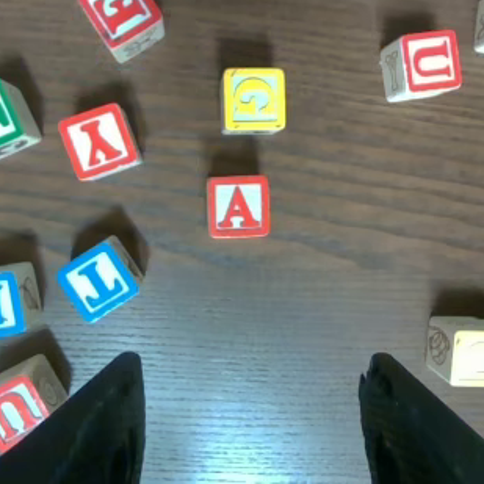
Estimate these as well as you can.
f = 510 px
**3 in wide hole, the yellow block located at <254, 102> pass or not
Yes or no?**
yes

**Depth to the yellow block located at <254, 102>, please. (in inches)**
~9.9 in

